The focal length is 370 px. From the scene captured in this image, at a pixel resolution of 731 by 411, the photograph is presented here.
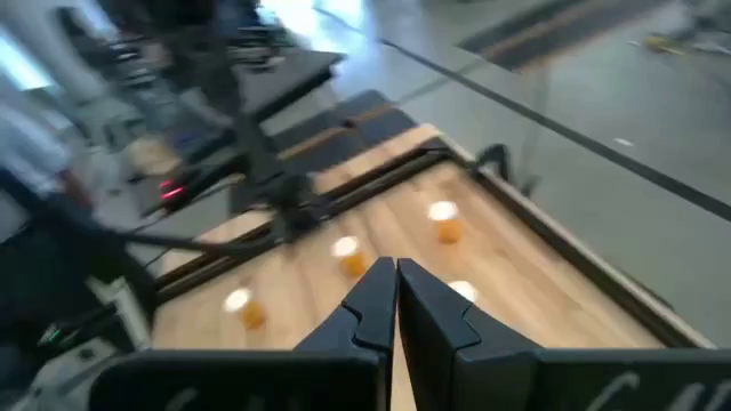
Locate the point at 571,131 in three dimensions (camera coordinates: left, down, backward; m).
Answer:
(-1.197, -0.439, -2.102)

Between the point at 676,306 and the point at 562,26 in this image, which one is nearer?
the point at 676,306

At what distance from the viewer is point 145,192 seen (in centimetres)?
110.4

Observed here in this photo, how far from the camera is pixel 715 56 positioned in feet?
7.192

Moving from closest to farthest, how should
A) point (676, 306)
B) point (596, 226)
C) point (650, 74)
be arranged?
point (676, 306) → point (596, 226) → point (650, 74)

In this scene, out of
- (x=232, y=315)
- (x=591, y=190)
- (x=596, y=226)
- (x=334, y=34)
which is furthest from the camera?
(x=334, y=34)

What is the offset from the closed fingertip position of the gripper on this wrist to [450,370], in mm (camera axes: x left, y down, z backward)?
(-4, 7, 50)

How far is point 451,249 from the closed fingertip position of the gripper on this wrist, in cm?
56.8

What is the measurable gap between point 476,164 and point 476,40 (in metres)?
3.247

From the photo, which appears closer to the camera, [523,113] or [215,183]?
[215,183]

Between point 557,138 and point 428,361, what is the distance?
2.355 metres

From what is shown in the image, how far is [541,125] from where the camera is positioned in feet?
7.346

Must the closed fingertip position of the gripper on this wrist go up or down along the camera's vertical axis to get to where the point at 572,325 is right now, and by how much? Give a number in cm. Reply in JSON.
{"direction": "down", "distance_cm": 13.9}

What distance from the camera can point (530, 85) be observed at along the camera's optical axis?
2.615 metres

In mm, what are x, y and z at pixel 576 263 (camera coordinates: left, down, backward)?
(-320, 81, -550)

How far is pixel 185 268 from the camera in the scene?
0.837 meters

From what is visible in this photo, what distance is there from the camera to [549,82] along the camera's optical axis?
8.392ft

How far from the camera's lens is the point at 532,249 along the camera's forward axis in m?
0.599

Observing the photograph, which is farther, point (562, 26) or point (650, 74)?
point (562, 26)

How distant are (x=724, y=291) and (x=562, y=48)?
222.9cm

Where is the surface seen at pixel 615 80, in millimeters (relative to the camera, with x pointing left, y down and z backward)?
(-1612, -818, -2337)

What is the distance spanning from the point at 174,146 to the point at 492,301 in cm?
109.3

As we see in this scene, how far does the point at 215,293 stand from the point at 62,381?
61.13 inches

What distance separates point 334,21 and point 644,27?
12.295 ft

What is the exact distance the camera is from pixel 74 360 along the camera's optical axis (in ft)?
6.115

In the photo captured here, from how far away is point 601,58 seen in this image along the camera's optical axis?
8.410 feet

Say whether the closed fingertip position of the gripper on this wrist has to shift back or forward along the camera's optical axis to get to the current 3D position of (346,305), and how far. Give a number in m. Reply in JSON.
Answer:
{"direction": "back", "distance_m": 0.036}
